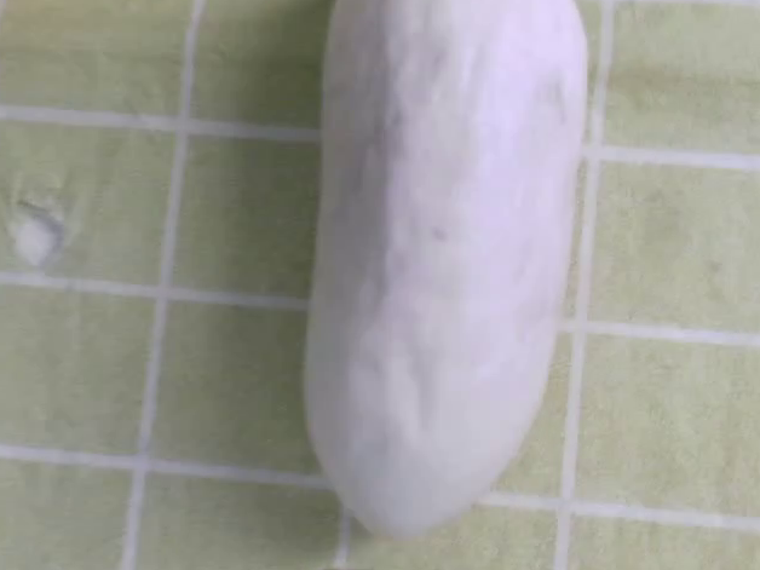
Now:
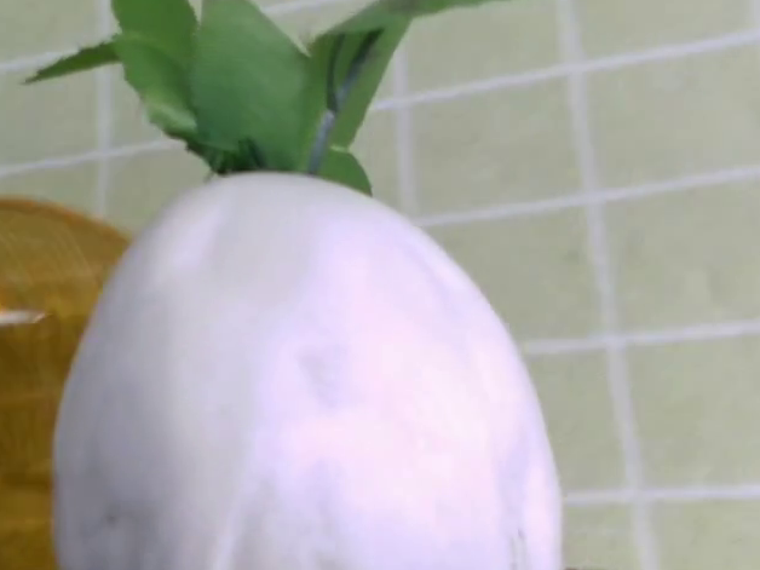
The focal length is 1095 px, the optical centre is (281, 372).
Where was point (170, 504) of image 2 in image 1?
moved
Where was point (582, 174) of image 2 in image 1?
out of view
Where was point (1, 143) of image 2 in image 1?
out of view
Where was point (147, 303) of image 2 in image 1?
moved
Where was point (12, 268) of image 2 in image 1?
out of view
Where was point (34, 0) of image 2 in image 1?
out of view
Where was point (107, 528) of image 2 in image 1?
moved
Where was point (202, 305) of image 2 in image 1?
moved
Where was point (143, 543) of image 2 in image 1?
moved
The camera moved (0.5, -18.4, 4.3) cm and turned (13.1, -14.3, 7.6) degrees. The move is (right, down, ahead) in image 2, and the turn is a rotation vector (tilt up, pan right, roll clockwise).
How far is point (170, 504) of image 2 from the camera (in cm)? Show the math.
In image 1: it moved, so can't triangulate
Depth by eye ≈ 9.1 cm
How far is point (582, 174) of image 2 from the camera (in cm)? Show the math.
In image 1: out of view, so can't triangulate
Depth by eye ≈ 27.9 cm
